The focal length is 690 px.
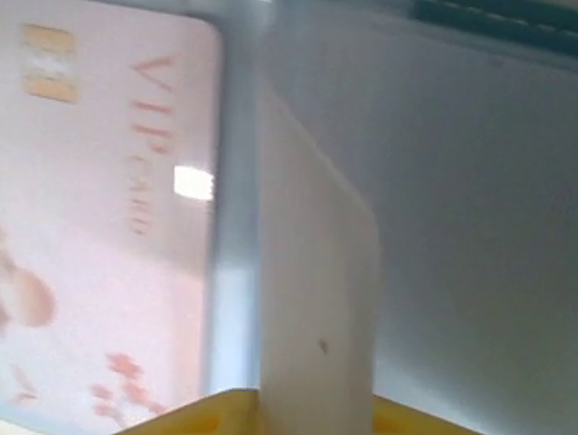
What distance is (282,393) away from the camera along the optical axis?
0.266ft

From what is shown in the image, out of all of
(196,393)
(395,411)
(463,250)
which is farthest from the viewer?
(196,393)

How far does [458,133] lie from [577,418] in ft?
0.169

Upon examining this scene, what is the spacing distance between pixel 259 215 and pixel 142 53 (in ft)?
0.098

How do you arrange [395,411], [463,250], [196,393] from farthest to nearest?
1. [196,393]
2. [463,250]
3. [395,411]

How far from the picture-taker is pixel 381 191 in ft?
0.339

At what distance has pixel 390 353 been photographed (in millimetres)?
116

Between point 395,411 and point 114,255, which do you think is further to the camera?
point 114,255

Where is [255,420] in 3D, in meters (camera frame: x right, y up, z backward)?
(-0.004, -0.025, -0.088)

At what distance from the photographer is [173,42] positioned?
0.096 m

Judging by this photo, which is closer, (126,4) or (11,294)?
(126,4)

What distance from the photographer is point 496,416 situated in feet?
0.383

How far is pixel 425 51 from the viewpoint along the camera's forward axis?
93 millimetres

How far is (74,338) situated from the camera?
0.423 ft

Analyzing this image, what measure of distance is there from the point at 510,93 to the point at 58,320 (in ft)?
0.291

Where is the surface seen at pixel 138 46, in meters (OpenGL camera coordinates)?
(-0.022, 0.025, -0.098)

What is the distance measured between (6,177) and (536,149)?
0.085 m

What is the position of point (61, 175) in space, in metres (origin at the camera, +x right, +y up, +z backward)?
(-0.037, 0.007, -0.113)

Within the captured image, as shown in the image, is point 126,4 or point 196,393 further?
point 196,393

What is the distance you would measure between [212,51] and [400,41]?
26 millimetres

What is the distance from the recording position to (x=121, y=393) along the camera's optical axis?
0.132 meters

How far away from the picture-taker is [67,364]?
13.3cm

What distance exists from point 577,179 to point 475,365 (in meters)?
0.035
